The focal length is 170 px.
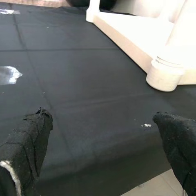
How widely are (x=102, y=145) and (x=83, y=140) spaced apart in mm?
21

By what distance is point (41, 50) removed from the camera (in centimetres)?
34.7

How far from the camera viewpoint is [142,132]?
209 mm

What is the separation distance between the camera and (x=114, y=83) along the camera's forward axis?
0.960 feet

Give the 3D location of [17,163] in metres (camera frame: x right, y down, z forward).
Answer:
(-0.030, 0.024, 0.061)

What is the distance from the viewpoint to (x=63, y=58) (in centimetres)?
33.6

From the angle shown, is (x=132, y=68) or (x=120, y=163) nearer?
(x=120, y=163)

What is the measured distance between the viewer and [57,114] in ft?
0.682

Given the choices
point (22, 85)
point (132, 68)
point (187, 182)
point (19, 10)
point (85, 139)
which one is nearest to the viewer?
point (187, 182)

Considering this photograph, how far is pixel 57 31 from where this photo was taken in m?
0.466

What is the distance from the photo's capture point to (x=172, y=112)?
9.97 inches

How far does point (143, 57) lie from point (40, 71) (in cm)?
21.1

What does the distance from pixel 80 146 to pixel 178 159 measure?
0.376 ft

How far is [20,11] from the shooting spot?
58.6 cm

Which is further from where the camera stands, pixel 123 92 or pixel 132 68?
pixel 132 68

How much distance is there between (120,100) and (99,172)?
0.367 ft

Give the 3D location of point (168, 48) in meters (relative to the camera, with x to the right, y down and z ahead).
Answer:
(0.126, -0.088, 0.296)
